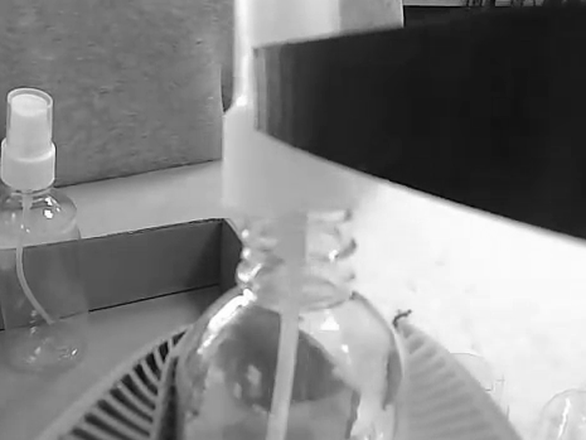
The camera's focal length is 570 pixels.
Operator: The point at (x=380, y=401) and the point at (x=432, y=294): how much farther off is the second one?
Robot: 34.4cm
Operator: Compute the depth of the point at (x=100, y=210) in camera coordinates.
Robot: 53.0cm
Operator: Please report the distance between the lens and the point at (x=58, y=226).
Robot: 32.5cm
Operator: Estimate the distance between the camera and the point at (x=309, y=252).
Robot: 9.9cm
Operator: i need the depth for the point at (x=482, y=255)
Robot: 49.7cm
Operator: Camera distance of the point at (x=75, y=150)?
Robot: 54.1cm
